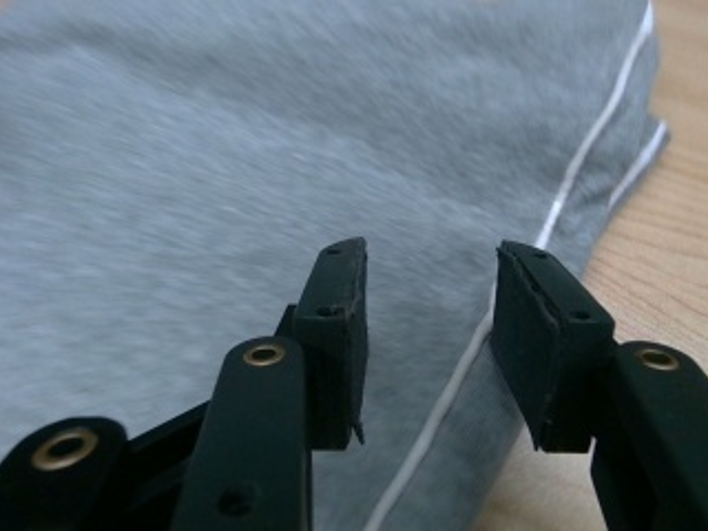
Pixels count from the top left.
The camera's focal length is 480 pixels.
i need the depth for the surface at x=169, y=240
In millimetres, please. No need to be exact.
142 mm
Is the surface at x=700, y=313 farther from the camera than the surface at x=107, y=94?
nope
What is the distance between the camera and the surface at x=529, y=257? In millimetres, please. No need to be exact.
91 mm
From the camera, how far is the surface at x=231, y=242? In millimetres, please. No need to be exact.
140 mm
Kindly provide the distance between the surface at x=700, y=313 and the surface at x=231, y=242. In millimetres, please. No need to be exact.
131 mm
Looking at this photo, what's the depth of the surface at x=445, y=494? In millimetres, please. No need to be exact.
95 mm
